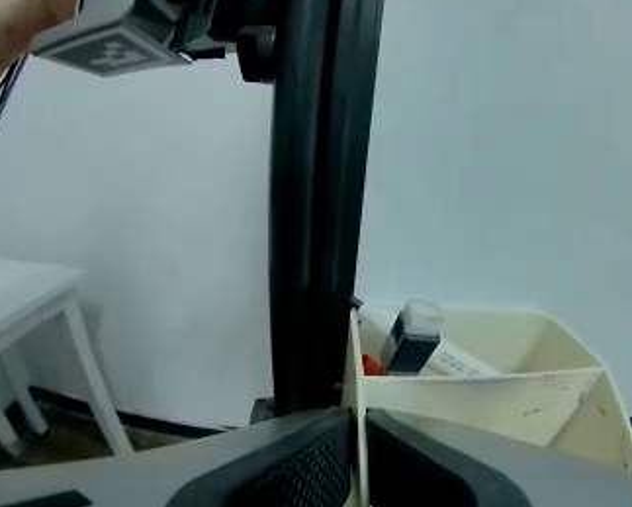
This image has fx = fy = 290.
black post position in the image = 312,151
Distance (the spot at pixel 517,466, the spot at pixel 323,251) = 10cm
